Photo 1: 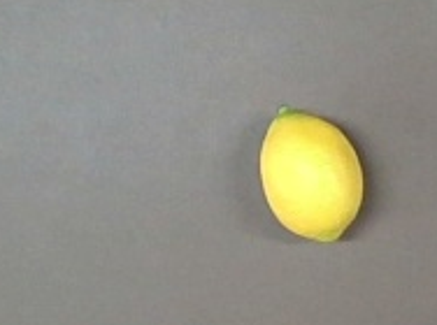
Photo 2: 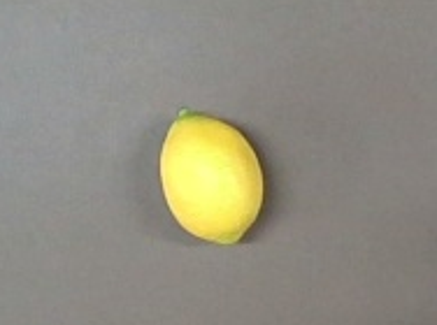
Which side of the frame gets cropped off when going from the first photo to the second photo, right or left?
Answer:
left
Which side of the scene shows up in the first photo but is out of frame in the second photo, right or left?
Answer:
left
